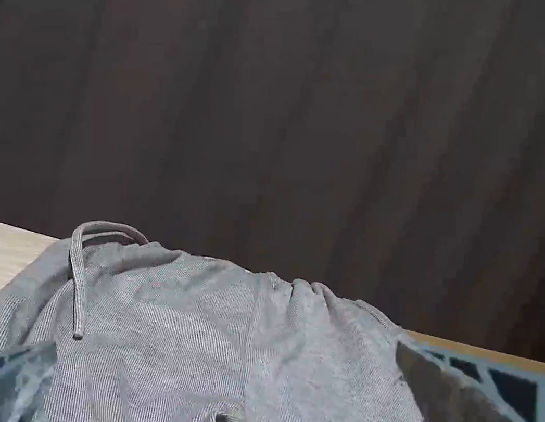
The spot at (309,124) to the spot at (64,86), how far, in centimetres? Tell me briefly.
53 cm

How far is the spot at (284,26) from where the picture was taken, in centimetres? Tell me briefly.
The spot at (284,26) sits about 104 cm away.

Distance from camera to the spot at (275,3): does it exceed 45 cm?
yes

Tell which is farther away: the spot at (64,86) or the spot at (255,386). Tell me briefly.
The spot at (64,86).

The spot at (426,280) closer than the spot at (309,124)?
no

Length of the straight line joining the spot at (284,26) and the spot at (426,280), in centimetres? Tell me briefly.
About 73 cm, straight-line.

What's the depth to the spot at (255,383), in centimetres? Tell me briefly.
35 cm or so.

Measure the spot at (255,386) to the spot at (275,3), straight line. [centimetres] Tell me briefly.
Estimated: 87 cm.

